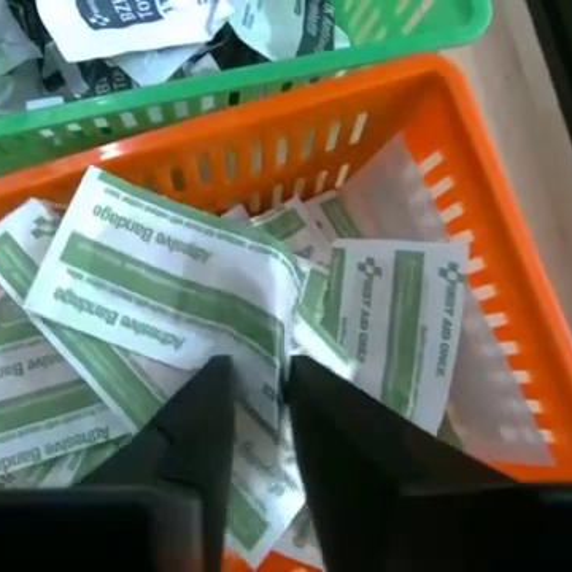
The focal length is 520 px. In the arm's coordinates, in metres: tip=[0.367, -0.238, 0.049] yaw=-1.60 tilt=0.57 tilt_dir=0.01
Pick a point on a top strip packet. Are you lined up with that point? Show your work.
Top strip packet: at (248, 374)
Where the gripper would land: (268, 372)
Gap right in the picture ≈ -0.004 m
Gap up in the picture ≈ 0.000 m
Picture right, in the arm's axes = (cos(yaw), sin(yaw)) = (cos(-1.60), sin(-1.60)) = (-0.029, -1.000)
Picture up, in the arm's axes = (-sin(yaw), cos(yaw)) = (1.000, -0.029)
Move = gap right * picture right + gap up * picture up = -0.004 * (-0.029, -1.000) + 0.000 * (1.000, -0.029) = (0.000, 0.004) m
Target = tip + move = (0.367, -0.238) + (0.000, 0.004) = (0.367, -0.234) m
Length of the move = sqrt(0.000^2 + 0.004^2) = 0.004 m
Lined up (within 0.02 m)? 0.004 < 0.02, so yes
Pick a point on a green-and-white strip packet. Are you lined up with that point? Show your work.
Green-and-white strip packet: at (153, 286)
Where the gripper would land: (268, 372)
Gap right in the picture ≈ -0.026 m
Gap up in the picture ≈ 0.020 m
Picture right, in the arm's axes = (cos(yaw), sin(yaw)) = (cos(-1.60), sin(-1.60)) = (-0.029, -1.000)
Picture up, in the arm's axes = (-sin(yaw), cos(yaw)) = (1.000, -0.029)
Move = gap right * picture right + gap up * picture up = -0.026 * (-0.029, -1.000) + 0.020 * (1.000, -0.029) = (0.021, 0.025) m
Target = tip + move = (0.367, -0.238) + (0.021, 0.025) = (0.388, -0.213) m
Length of the move = sqrt(0.021^2 + 0.025^2) = 0.033 m
Lined up (within 0.02 m)? 0.033 >= 0.02, so no
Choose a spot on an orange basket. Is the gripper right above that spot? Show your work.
Orange basket: at (566, 404)
Where the gripper would land: (268, 372)
Gap right in the picture ≈ 0.064 m
Gap up in the picture ≈ -0.006 m
Picture right, in the arm's axes = (cos(yaw), sin(yaw)) = (cos(-1.60), sin(-1.60)) = (-0.029, -1.000)
Picture up, in the arm's axes = (-sin(yaw), cos(yaw)) = (1.000, -0.029)
Move = gap right * picture right + gap up * picture up = 0.064 * (-0.029, -1.000) + (-0.006) * (1.000, -0.029) = (-0.008, -0.064) m
Target = tip + move = (0.367, -0.238) + (-0.008, -0.064) = (0.359, -0.302) m
Length of the move = sqrt((-0.008)^2 + (-0.064)^2) = 0.064 m
Lined up (within 0.02 m)? 0.064 >= 0.02, so no
